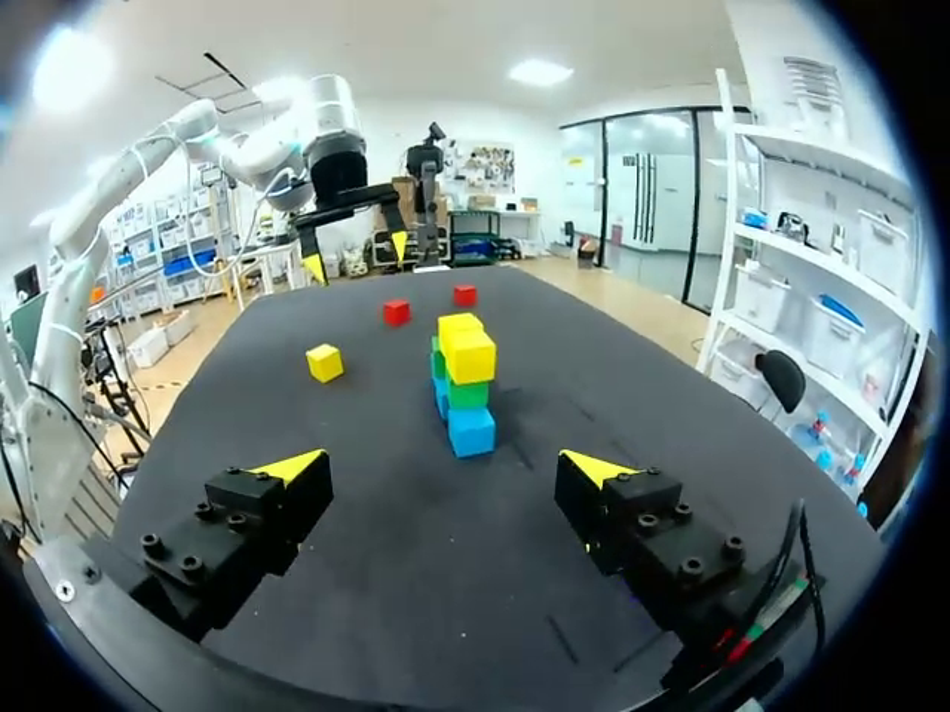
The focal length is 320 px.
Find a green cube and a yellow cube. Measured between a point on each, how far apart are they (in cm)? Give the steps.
Green cube: pixel (463, 396), depth ~ 24.2 cm
Yellow cube: pixel (472, 355), depth ~ 22.1 cm
Gap in the image plane ~ 3.4 cm
Depth gap = 24.2 - 22.1 = 2.1 cm
Total distance = sqrt(gap in the image plane**2 + depth gap**2) = sqrt(3.4**2 + 2.1**2) = 4.0 cm
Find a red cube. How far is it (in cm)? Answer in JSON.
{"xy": [397, 312], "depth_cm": 47.4}
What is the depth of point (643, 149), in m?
2.822
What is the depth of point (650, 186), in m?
2.942
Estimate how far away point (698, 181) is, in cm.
225.5
